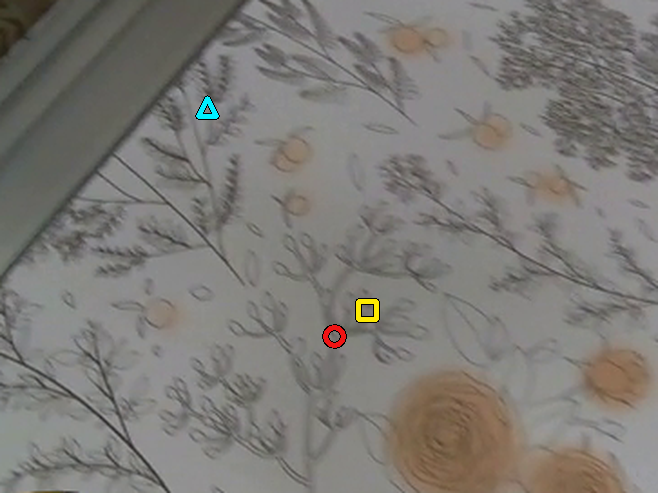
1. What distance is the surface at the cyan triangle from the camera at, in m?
About 0.254 metres
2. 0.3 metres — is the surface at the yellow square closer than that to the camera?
Yes
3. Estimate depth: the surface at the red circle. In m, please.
About 0.222 metres
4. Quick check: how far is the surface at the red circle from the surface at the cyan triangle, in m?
About 0.093 metres
